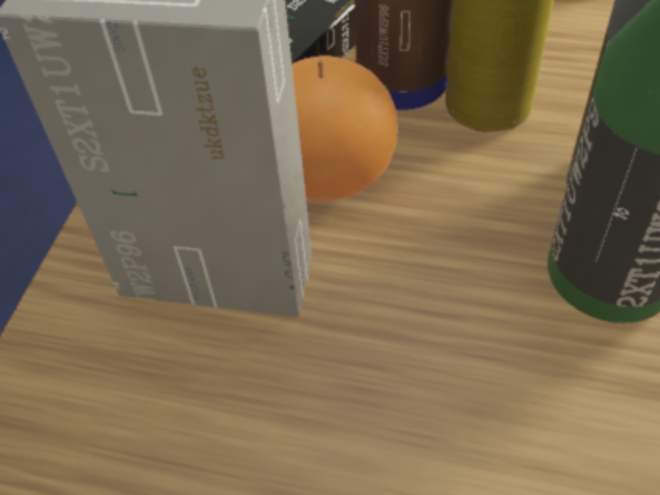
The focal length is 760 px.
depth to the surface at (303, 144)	38 centimetres
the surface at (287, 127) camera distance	31 centimetres
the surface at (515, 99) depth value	44 centimetres
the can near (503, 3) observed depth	38 centimetres
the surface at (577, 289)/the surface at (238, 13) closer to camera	the surface at (238, 13)
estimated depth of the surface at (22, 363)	38 centimetres
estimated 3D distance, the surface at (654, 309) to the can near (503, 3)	17 centimetres
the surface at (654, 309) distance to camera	37 centimetres
